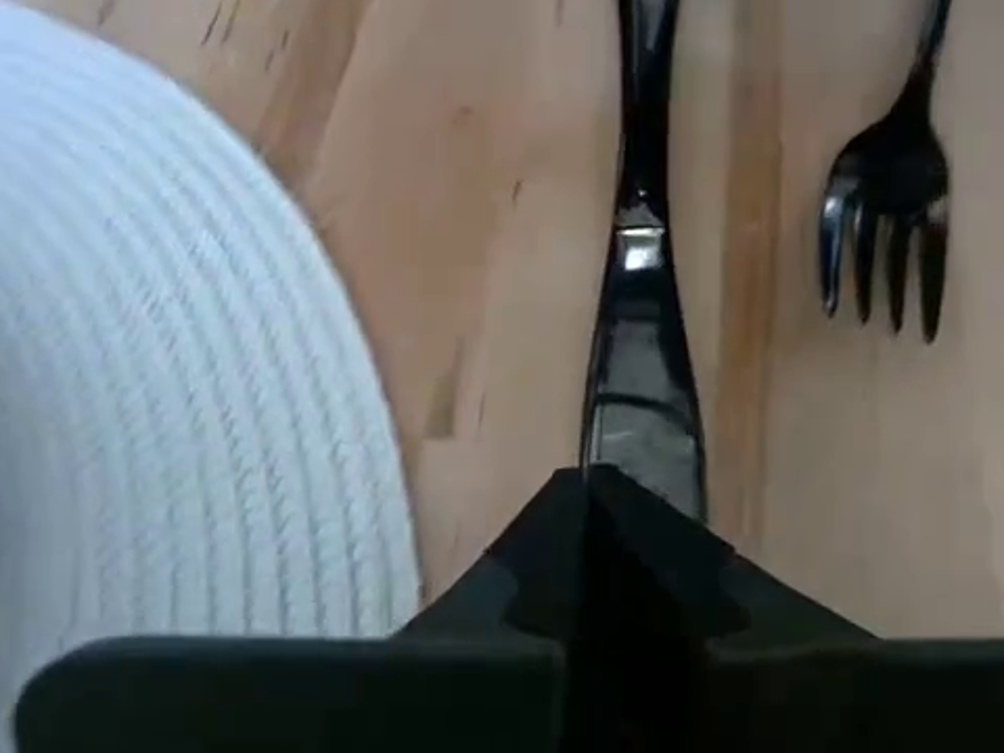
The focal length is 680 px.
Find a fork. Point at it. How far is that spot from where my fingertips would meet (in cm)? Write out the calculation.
Where the fingertips would meet: at (586, 501), depth ≈ 11.0 cm
Fork: at (887, 185), depth ≈ 11.4 cm
Forward = object depth - fingertip depth = 11.4 - 11.0 = 0.4 cm
Right of the fingertips ≈ 5.1 cm
Down from the fingertips ≈ -5.3 cm
Distance = √(forward² + right² + down²) = √(0.4² + 5.1² + (-5.3)²) = 7.4 cm
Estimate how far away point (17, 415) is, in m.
0.11
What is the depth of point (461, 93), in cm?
12.8
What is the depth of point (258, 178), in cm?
12.3
